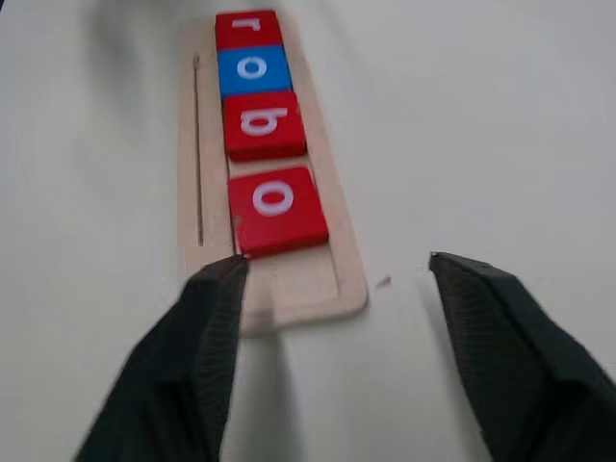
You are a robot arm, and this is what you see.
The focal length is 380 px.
the surface at (291, 162) depth value - 15.8 cm.
range delta the surface at (345, 266) minus the surface at (227, 346) - 5.5 cm.
depth order the surface at (99, 43) vs the surface at (140, 163) - farther - The surface at (99, 43).
the surface at (95, 148) depth estimate - 16.3 cm.
line length the surface at (227, 346) to the surface at (140, 163) - 10.8 cm.
